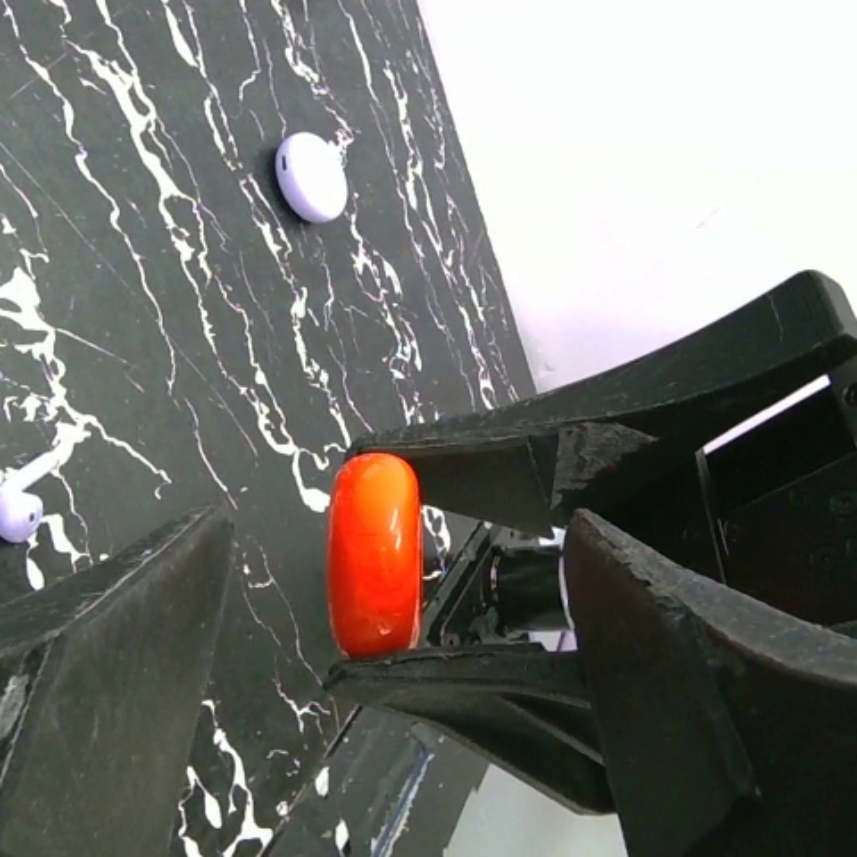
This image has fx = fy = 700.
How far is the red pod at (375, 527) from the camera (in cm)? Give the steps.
Actual size ~ 4.3 cm
Edge pixels: (375, 454), (375, 654)
Apparent size = 654 - 454 = 200 px
Depth = focal length * actual size / apparent size = 700 * 4.3 / 200 = 15.1 cm
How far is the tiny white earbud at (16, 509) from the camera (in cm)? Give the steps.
Actual size ~ 2.7 cm
Edge pixels: (7, 539), (31, 460)
Apparent size = sqrt((31 - 7)**2 + (539 - 460)**2) = 83 px
Depth = focal length * actual size / apparent size = 700 * 2.7 / 83 = 22.8 cm
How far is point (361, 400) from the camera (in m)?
0.42
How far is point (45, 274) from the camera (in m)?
0.25
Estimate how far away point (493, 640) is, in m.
0.51
